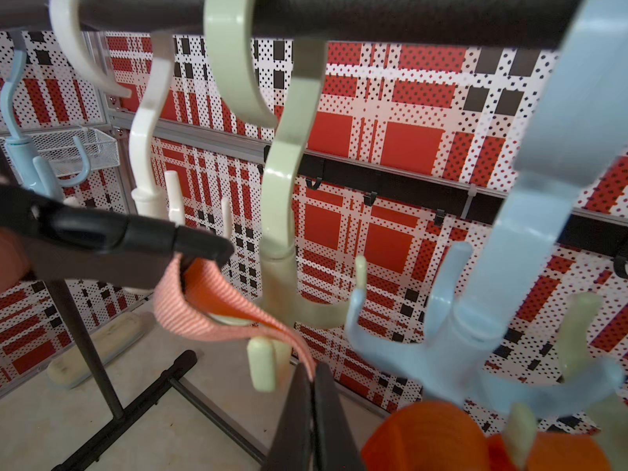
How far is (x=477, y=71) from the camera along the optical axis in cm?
28.2

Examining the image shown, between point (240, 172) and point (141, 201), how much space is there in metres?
0.380

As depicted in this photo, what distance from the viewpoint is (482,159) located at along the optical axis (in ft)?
1.026

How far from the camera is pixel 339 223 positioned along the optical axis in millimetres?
445

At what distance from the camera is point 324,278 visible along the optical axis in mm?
517

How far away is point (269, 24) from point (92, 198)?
73.9cm

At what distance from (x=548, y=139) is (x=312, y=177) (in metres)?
0.333

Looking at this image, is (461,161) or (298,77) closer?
(298,77)

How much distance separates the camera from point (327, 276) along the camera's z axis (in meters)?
0.510

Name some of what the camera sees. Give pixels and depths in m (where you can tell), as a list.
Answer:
- pale green plastic hook (282, 195)
- light blue plastic hook (471, 318): 0.087 m

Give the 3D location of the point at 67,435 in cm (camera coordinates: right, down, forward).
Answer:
(-43.8, 33.0, 45.4)

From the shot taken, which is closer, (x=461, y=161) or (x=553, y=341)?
(x=461, y=161)

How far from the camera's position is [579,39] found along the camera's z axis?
0.045 m

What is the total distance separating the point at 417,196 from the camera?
32.8 centimetres

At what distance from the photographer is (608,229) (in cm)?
26.3

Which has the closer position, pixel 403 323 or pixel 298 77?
pixel 298 77

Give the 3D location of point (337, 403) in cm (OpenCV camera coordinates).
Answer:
(0.6, 4.4, 7.5)

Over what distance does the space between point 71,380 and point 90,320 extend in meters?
0.214
